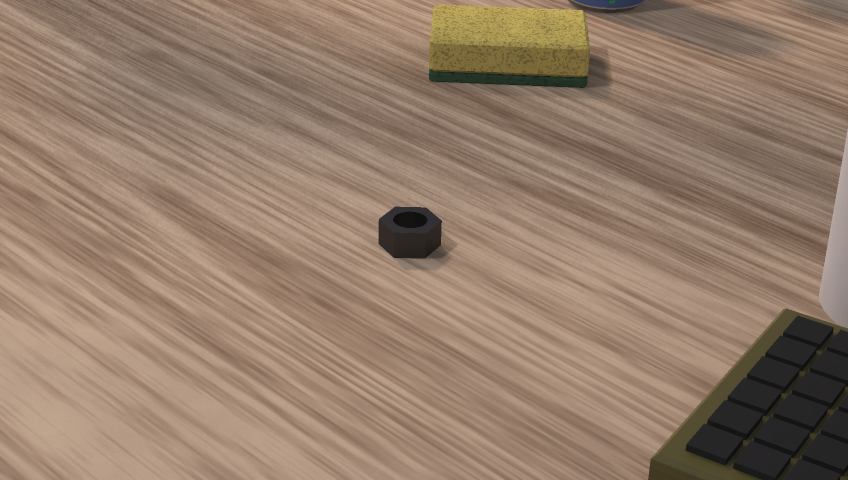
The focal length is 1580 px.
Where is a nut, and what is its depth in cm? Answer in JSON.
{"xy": [410, 232], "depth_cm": 72.9}
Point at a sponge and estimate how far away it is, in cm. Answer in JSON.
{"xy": [509, 46], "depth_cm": 90.2}
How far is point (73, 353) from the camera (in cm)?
65.8
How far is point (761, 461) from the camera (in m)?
0.577
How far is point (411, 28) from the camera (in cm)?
98.8
